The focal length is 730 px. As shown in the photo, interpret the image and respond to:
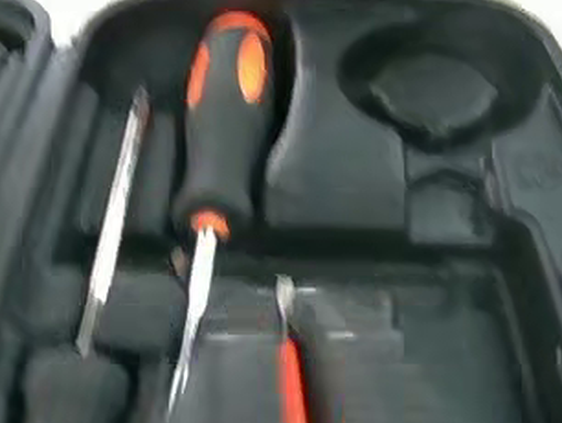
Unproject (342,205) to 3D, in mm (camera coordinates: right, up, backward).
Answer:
(15, 1, -179)

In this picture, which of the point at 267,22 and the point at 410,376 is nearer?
the point at 410,376

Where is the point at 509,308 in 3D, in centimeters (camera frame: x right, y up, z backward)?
(5.3, -2.3, -17.2)

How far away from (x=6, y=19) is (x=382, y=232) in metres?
0.139

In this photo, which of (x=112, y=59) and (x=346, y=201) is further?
(x=112, y=59)

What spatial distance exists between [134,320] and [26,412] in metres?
0.029

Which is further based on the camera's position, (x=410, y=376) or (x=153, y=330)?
(x=153, y=330)

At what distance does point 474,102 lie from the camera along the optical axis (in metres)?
0.212

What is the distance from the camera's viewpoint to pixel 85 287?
159 mm

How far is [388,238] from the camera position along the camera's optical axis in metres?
0.179

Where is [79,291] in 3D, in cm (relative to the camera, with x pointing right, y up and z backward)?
(-4.5, -1.8, -15.8)

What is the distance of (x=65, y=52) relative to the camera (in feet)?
0.697

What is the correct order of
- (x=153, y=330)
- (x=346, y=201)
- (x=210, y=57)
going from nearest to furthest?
1. (x=153, y=330)
2. (x=346, y=201)
3. (x=210, y=57)

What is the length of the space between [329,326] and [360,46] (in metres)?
0.155

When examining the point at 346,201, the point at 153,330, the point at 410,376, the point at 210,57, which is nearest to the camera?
the point at 410,376

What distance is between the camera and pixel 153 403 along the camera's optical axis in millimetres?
141

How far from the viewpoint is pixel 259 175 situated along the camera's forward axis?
7.36 inches

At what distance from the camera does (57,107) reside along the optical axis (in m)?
0.192

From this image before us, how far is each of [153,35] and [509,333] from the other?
139mm

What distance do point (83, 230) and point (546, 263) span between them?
10.9 cm

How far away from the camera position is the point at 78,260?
171 millimetres

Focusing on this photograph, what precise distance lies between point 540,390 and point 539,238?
0.115ft

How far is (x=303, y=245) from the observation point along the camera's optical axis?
0.179m
